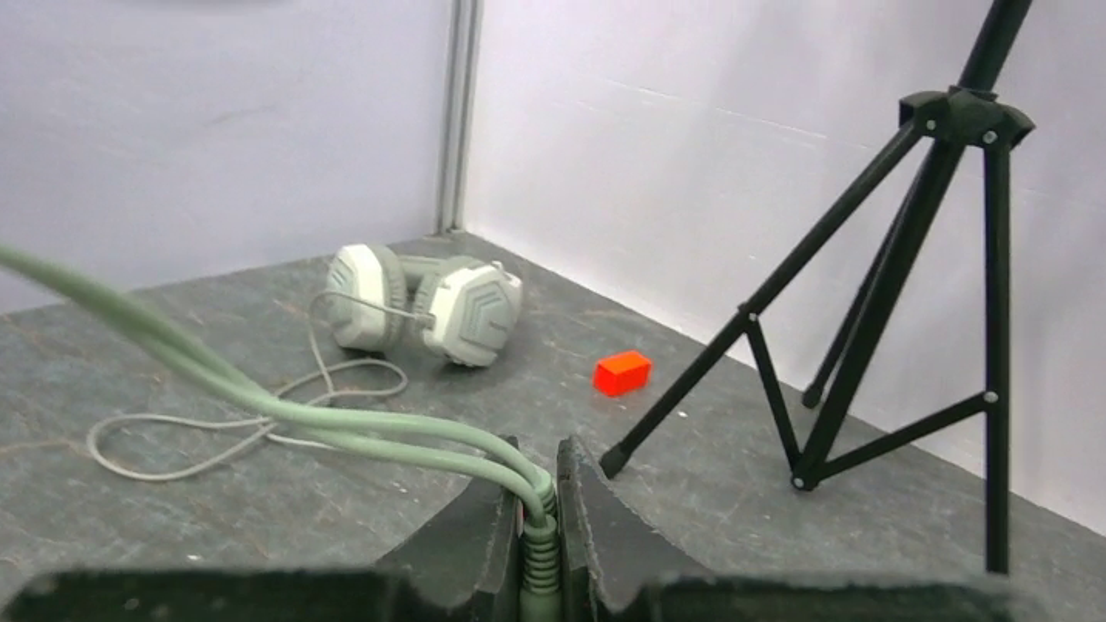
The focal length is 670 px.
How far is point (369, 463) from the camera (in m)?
0.477
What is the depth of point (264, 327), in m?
0.622
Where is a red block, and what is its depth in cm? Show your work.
Location: (622, 371)
Edges: (594, 382), (652, 363)
Size in the image = √((652 - 594)² + (382 - 363)²) = 61 px
Real size ≈ 5.8 cm
Distance from the camera = focal length · real size / size in the image = 670 · 5.8 / 61 = 63.7 cm
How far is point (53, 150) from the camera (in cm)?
62.1
